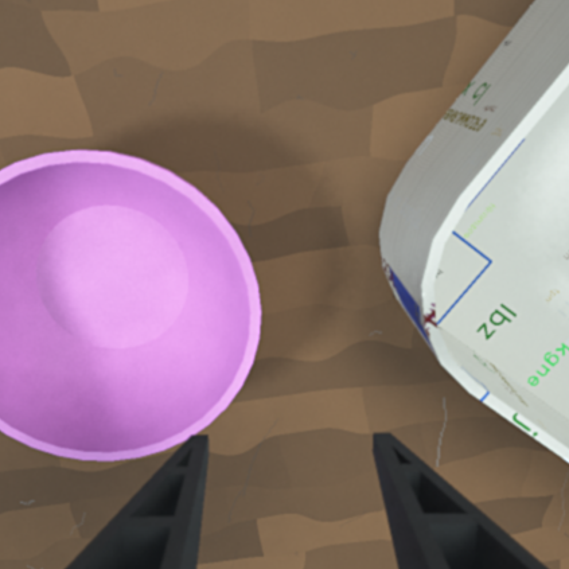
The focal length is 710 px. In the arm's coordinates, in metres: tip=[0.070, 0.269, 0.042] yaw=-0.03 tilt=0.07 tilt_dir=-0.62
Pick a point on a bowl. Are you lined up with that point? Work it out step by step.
Bowl: at (92, 304)
Where the gripper would land: (267, 308)
Offset right in the picture: about -0.060 m
Offset up in the picture: about 0.005 m
Picture right, in the arm's axes = (cos(yaw), sin(yaw)) = (cos(-0.03), sin(-0.03)) = (1.000, -0.030)
Picture up, in the arm's axes = (-sin(yaw), cos(yaw)) = (0.030, 1.000)
Move = offset right * picture right + offset up * picture up = -0.060 * (1.000, -0.030) + 0.005 * (0.030, 1.000) = (-0.060, 0.007) m
Goal = tip + move = (0.070, 0.269) + (-0.060, 0.007) = (0.010, 0.276) m
Length of the move = sqrt((-0.060)^2 + 0.007^2) = 0.060 m
Lined up (within 0.02 m)? 0.060 >= 0.02, so no
